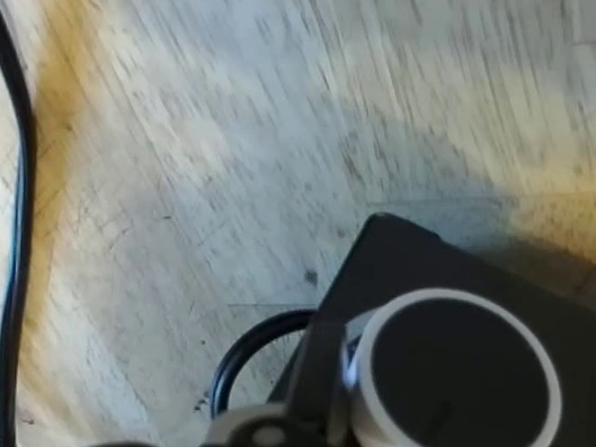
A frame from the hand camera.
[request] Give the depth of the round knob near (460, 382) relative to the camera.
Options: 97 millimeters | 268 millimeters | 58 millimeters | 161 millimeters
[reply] 161 millimeters
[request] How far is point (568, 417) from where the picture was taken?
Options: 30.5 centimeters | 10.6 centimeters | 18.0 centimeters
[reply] 18.0 centimeters
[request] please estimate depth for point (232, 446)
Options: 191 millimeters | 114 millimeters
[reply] 114 millimeters
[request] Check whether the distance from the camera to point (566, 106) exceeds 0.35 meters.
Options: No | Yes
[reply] No
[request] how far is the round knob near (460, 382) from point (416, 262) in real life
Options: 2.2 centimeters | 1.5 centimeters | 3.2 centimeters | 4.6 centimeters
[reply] 4.6 centimeters
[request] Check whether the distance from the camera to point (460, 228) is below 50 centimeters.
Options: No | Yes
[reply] Yes
